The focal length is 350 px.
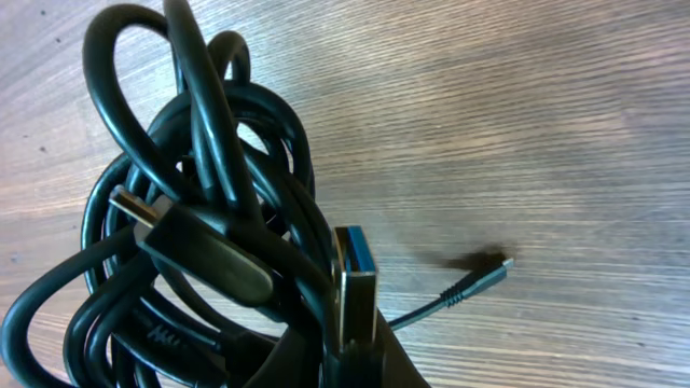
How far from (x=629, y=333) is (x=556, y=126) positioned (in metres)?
0.116

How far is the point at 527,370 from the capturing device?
0.207 meters

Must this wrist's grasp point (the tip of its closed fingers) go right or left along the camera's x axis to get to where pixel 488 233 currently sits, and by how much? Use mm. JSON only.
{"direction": "right", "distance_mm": 85}

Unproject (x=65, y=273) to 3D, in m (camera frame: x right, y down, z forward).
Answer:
(-0.083, 0.024, 0.104)

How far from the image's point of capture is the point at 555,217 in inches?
7.31

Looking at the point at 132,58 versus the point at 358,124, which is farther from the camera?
the point at 132,58

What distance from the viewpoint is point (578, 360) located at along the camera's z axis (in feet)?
0.638

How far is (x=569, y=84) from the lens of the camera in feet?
0.564

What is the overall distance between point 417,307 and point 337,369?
0.173 m

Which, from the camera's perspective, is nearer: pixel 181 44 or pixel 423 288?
pixel 181 44

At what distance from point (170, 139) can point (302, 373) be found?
0.244 ft

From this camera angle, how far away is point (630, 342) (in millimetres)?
183

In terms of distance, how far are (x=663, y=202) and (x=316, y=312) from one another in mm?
181

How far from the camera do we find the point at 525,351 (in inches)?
8.09

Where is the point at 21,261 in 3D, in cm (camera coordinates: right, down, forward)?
(-39.0, 8.3, 42.2)

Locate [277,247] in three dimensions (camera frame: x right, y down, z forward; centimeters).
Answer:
(-1.5, 1.3, 8.4)

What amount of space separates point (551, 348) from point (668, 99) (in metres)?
0.141

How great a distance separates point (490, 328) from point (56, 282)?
0.700ft

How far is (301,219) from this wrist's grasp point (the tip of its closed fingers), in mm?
30

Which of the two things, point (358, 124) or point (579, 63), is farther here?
point (358, 124)

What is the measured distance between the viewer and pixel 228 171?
0.080 metres

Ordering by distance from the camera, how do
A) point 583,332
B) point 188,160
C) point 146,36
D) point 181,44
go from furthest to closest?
1. point 146,36
2. point 583,332
3. point 188,160
4. point 181,44

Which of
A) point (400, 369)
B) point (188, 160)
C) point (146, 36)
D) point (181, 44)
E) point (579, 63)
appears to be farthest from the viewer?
point (146, 36)

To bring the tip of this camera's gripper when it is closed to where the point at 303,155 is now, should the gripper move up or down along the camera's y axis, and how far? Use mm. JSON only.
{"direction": "up", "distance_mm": 48}

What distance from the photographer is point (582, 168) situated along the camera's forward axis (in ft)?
0.579

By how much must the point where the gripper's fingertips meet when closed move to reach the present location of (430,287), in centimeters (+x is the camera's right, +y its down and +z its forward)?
(5.7, 2.5, 12.6)

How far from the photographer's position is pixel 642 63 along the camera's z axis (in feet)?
0.524
